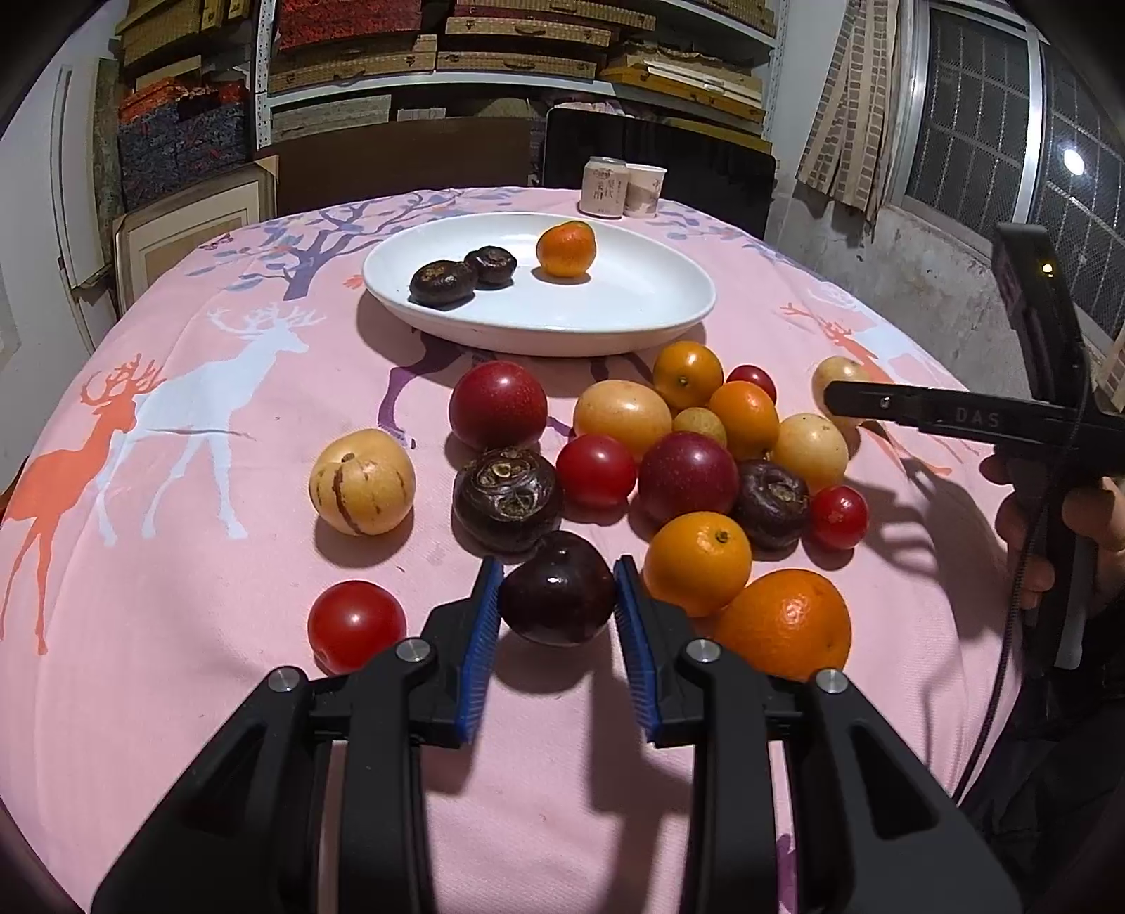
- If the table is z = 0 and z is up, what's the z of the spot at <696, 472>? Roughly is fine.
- Approx. 1 inch.
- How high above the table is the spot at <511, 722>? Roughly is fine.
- Approx. 0 inches.
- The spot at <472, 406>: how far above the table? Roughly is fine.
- Approx. 1 inch.
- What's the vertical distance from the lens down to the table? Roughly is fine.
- Approx. 5 inches.
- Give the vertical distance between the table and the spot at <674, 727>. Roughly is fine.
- Approx. 2 inches.
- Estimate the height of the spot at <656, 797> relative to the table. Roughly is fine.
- Approx. 0 inches.
